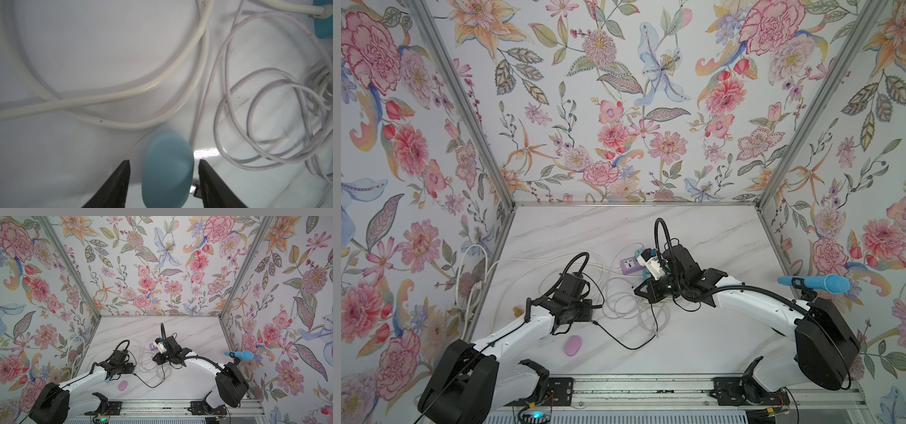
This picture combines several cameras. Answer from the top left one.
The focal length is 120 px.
Estimate the straight-line distance from the gripper tips to the blue oval case at pixel (167, 171). Give it in mm. Digits only.
17

